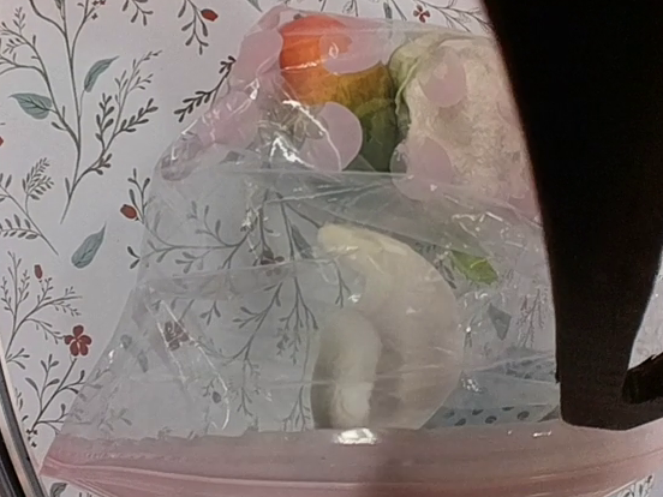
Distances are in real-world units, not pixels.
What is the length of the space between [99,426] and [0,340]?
85 mm

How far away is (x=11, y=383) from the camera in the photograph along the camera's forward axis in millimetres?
200

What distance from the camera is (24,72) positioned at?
192 mm

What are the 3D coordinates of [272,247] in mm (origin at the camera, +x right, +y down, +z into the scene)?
(-34, 0, 234)

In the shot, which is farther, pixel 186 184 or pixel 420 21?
pixel 420 21

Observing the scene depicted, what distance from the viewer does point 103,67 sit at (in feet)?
0.682

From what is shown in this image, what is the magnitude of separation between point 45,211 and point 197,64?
0.422 ft

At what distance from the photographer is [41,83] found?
19.7cm

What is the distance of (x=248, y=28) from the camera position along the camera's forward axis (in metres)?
0.231

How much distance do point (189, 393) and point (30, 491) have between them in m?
0.157

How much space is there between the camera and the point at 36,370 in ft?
0.674

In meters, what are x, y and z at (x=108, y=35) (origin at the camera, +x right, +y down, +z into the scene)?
(-0.140, -0.133, 0.207)

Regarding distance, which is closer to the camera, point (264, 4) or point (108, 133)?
point (108, 133)

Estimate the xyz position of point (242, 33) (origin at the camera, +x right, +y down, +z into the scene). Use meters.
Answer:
(-0.057, -0.136, 0.230)

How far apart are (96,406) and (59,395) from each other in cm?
2.6

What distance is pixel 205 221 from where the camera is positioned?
0.753 ft

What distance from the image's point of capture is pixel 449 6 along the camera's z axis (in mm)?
270

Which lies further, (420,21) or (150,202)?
(420,21)

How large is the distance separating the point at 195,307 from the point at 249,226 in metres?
0.058

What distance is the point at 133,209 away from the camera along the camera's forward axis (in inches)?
8.67

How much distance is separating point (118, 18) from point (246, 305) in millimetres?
200
